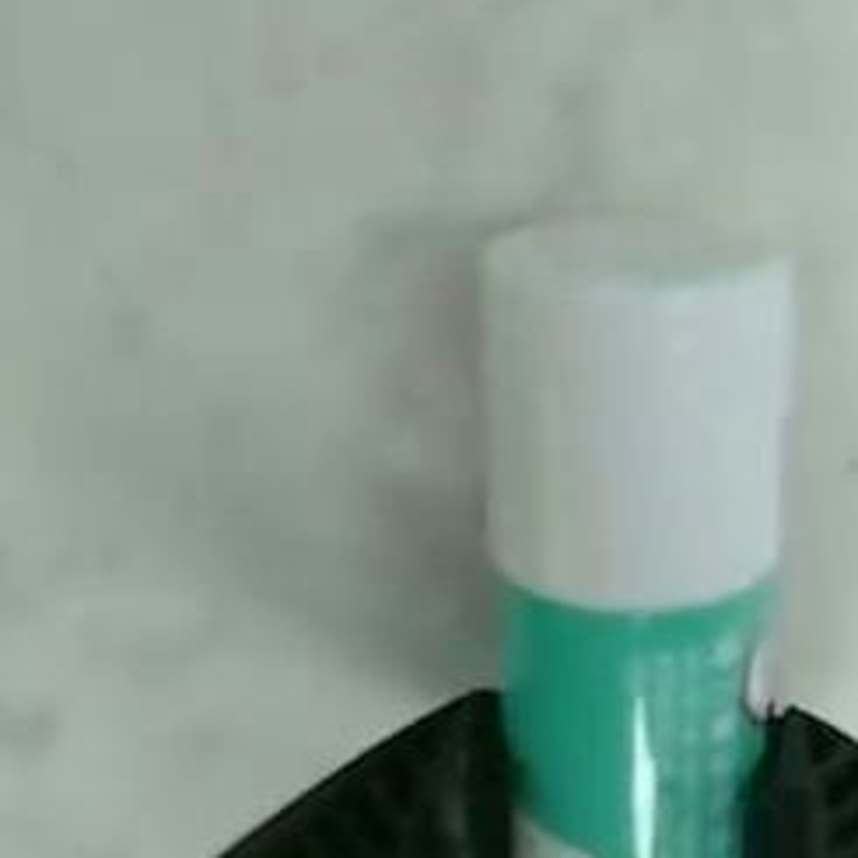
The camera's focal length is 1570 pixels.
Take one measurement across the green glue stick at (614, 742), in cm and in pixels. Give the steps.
Physical size ≈ 2.0 cm
Endpoints: (509, 742), (761, 742)
Apparent size = 761 − 509 = 252 px
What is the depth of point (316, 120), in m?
0.122
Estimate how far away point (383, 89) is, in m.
0.120
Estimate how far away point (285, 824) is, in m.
0.113
